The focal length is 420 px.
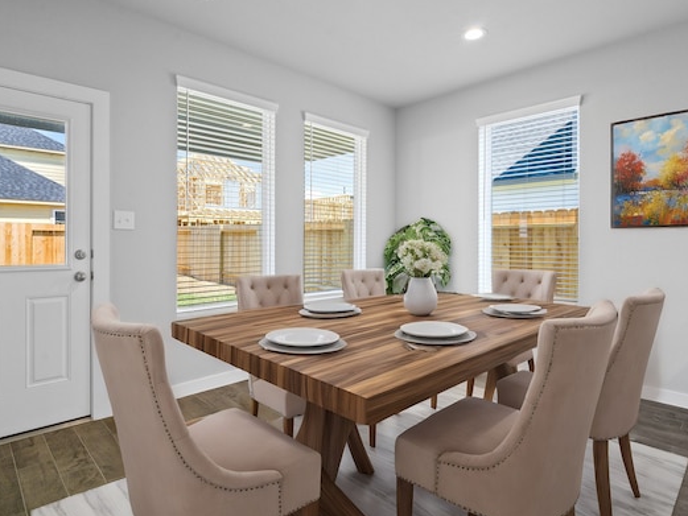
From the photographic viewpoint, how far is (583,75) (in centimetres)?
355

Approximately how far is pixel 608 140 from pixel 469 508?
326cm

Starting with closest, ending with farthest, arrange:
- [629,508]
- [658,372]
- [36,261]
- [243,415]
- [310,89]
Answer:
[243,415]
[629,508]
[36,261]
[658,372]
[310,89]

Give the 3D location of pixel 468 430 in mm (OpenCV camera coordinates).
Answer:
(418, 583, 1445)

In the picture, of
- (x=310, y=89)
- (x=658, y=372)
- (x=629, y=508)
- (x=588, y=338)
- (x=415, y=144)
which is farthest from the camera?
(x=415, y=144)

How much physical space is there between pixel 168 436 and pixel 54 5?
2.80m

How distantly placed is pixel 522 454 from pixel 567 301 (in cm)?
298

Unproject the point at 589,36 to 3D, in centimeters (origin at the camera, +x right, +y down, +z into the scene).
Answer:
(187, -170, 326)

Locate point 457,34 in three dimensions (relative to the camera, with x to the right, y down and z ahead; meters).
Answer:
(0.86, -1.70, 3.21)

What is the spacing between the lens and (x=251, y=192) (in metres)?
3.57

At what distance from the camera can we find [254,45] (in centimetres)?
333

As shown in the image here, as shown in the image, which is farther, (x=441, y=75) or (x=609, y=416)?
(x=441, y=75)

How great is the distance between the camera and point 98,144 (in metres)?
2.66

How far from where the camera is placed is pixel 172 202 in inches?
120

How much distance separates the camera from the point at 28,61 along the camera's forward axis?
2.40m

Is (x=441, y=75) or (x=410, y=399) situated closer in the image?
(x=410, y=399)

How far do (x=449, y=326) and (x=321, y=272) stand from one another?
8.73ft

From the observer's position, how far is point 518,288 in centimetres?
310

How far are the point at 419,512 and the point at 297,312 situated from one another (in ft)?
3.35

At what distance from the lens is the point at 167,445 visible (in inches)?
38.8

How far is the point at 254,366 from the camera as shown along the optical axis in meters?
1.31

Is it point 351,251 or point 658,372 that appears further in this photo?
point 351,251

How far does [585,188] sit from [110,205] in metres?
3.65
